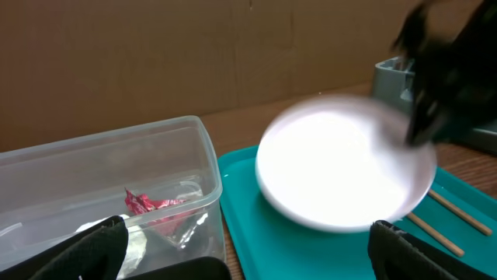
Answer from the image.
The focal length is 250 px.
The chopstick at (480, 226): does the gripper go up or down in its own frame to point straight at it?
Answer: Down.
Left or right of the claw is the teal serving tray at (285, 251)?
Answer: Right.
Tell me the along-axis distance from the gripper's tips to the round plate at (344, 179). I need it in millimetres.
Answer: 174 mm.
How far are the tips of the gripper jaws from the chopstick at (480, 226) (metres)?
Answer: 0.321 m.
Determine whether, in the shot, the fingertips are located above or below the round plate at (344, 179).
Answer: Below.
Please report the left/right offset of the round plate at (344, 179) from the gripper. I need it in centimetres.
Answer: 11.2 cm to the right.
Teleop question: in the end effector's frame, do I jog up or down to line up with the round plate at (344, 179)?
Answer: Down.
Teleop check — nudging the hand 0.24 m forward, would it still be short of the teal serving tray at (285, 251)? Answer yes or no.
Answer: No.
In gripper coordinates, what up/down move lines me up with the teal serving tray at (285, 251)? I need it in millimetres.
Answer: 159 mm down.
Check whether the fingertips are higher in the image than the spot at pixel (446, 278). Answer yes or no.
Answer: Yes.
